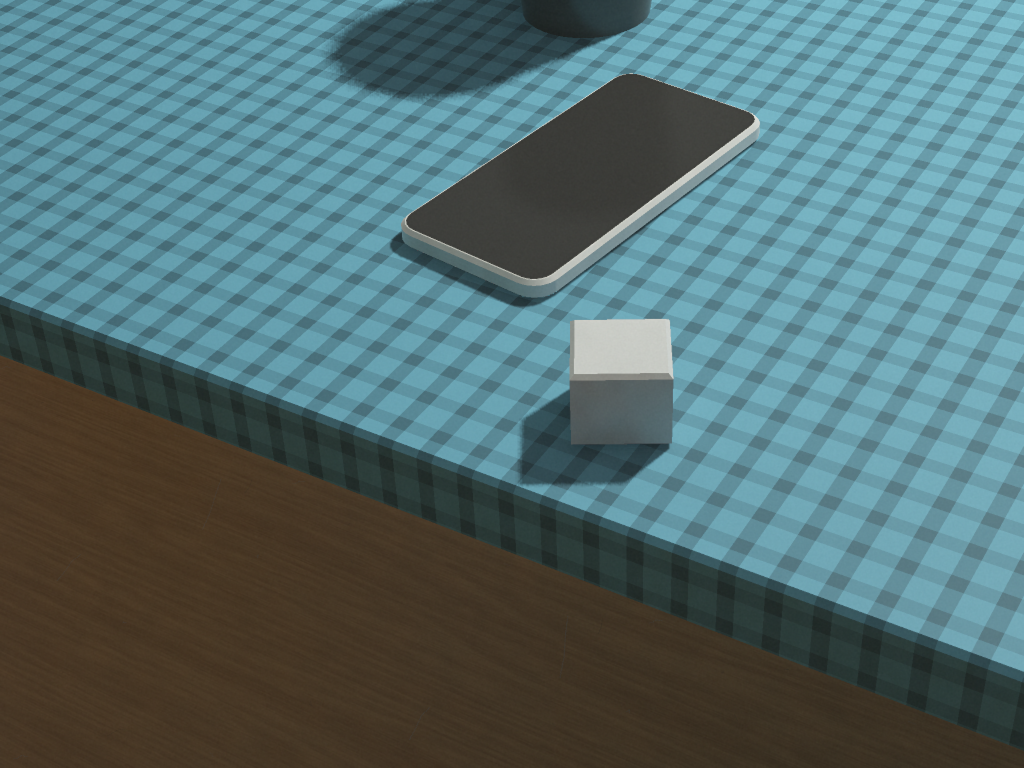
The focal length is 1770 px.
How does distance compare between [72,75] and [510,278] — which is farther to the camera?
[72,75]

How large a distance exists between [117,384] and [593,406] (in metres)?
0.184

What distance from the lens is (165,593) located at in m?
1.475

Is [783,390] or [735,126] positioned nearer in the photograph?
[783,390]

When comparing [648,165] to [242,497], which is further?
[242,497]

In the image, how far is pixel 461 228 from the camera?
64.7 cm

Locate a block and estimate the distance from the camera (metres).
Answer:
[621, 382], 0.543 metres

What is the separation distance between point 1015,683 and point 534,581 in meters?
0.999

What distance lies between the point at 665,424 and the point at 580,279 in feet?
0.319

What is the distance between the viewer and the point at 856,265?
633 millimetres

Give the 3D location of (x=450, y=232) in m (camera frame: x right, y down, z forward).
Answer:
(-0.022, -0.055, 0.645)

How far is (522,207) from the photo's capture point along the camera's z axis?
657 mm

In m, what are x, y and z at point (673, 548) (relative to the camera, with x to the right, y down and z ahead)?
(0.048, 0.049, 0.524)

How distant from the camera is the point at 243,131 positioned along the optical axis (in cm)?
72.6

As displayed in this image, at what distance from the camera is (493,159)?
68.4 cm

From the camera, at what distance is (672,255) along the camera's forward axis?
25.29 inches

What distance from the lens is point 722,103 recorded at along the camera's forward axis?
71.1cm

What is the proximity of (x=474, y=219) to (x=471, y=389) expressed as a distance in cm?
9.1
